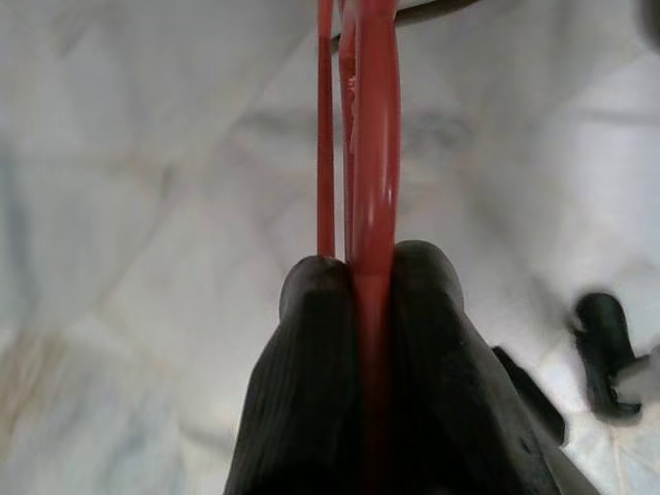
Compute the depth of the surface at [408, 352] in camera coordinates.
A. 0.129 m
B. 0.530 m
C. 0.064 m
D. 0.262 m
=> C. 0.064 m
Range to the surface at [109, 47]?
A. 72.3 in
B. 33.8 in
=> B. 33.8 in
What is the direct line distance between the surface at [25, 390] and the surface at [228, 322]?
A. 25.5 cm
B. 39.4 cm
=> B. 39.4 cm
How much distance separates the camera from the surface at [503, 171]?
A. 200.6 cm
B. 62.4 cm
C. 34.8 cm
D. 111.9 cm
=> B. 62.4 cm
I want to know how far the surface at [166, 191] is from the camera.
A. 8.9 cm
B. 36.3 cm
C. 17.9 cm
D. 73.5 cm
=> D. 73.5 cm
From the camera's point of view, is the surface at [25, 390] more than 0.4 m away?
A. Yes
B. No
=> A. Yes
